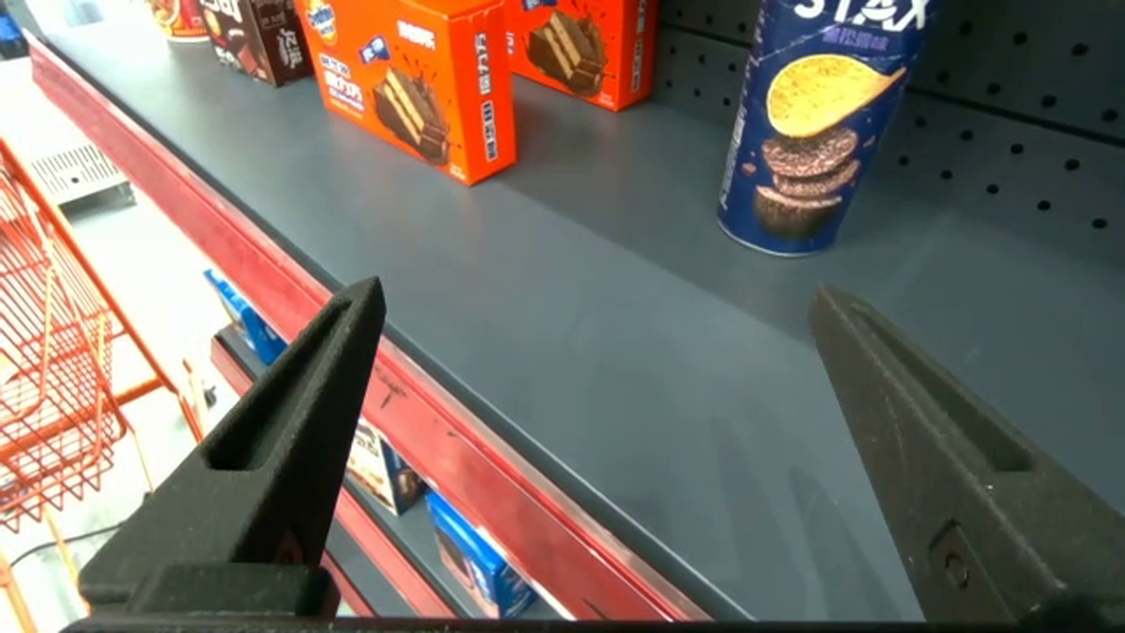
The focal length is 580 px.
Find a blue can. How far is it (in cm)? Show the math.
Pixel: (834, 51)
Endpoints: (740, 102), (882, 133)
Size in the image = sqrt((882 - 740)**2 + (133 - 102)**2) = 145 px
True size ~ 7.1 cm
Depth = focal length * true size / size in the image = 580 * 7.1 / 145 = 28.4 cm
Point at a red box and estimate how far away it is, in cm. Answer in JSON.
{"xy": [408, 53], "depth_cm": 35.5}
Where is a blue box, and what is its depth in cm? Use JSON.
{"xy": [501, 591], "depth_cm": 53.7}
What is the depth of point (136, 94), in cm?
48.2
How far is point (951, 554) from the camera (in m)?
0.082
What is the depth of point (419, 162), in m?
0.409
